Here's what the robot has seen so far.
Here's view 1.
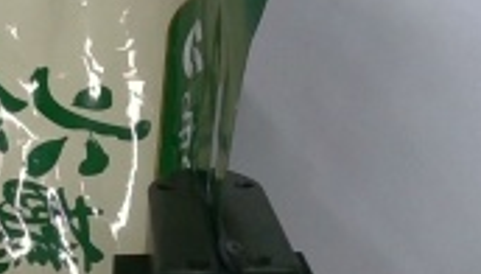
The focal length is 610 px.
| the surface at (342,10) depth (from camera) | 15.5 cm |
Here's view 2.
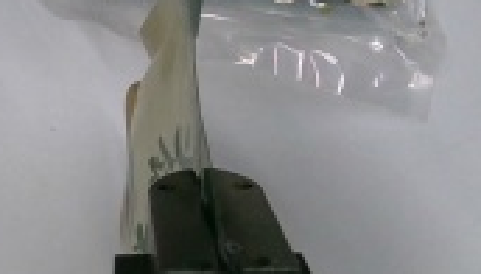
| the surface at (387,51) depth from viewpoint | 29.1 cm |
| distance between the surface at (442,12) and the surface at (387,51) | 4.1 cm |
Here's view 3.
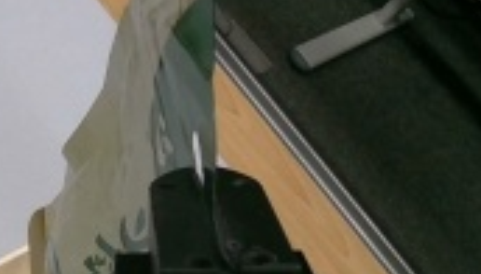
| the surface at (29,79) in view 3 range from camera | 40.9 cm |
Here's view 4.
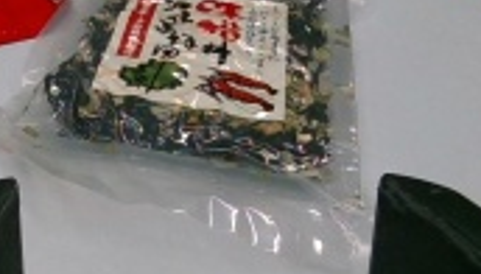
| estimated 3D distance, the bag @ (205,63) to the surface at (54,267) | 14.7 cm |
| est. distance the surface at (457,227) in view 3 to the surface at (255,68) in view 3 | 63.0 cm |
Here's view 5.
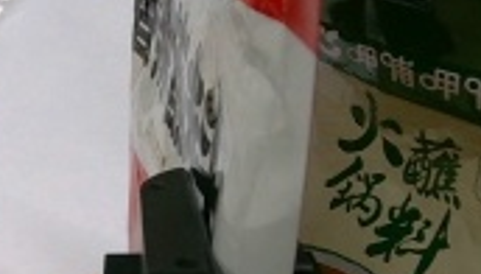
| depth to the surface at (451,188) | 18.8 cm |
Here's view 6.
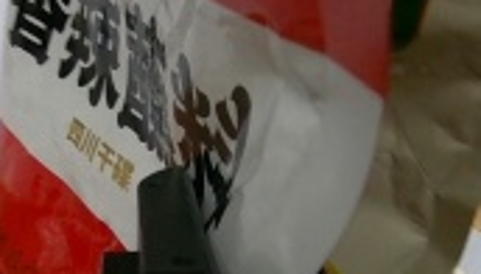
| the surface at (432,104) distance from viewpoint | 12.5 cm |
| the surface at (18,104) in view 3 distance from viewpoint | 39.5 cm |
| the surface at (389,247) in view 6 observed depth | 13.4 cm |
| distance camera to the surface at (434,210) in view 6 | 13.4 cm |
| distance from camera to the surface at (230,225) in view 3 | 9.1 cm |
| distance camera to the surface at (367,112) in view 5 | 20.2 cm |
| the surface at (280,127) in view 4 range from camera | 30.9 cm |
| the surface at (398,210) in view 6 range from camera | 13.9 cm |
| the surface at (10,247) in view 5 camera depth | 28.6 cm |
